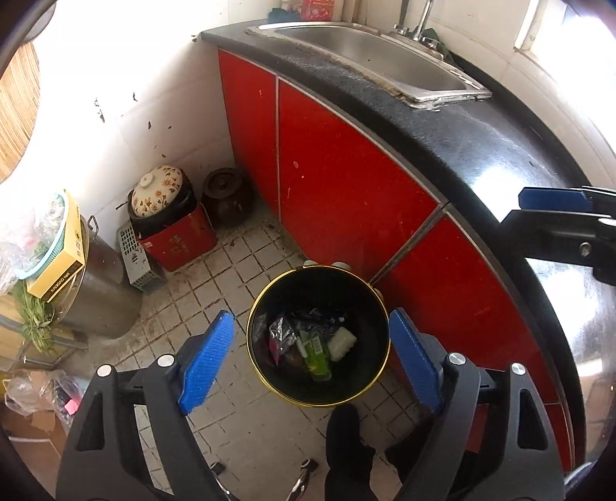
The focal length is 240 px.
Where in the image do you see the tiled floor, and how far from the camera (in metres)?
(231, 424), 0.667 metres

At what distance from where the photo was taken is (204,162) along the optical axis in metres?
0.90

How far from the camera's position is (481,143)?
223 mm

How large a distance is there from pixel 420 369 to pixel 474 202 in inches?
7.25

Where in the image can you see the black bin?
(270, 308)

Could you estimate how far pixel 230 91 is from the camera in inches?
24.51

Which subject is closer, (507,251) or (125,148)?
(507,251)

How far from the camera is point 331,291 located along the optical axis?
50.9 centimetres

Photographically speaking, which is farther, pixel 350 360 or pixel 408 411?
pixel 408 411

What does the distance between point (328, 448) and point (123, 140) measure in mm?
1279

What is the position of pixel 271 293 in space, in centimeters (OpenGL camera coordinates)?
(-6.8, -7.9, -42.0)

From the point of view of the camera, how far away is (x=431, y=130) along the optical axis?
0.21 m

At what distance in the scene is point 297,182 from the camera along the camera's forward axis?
0.59 m

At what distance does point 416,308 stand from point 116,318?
102.5cm

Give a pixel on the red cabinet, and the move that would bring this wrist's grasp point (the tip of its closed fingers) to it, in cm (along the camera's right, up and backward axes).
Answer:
(347, 185), offset (7.0, 15.1, -28.4)

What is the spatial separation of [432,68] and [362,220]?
1.474 feet

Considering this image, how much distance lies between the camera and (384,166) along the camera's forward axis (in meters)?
0.30

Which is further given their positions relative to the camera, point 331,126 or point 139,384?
point 331,126

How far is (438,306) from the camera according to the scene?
1.178ft

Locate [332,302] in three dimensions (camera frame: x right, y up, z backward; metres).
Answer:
(0.057, -0.125, -0.551)
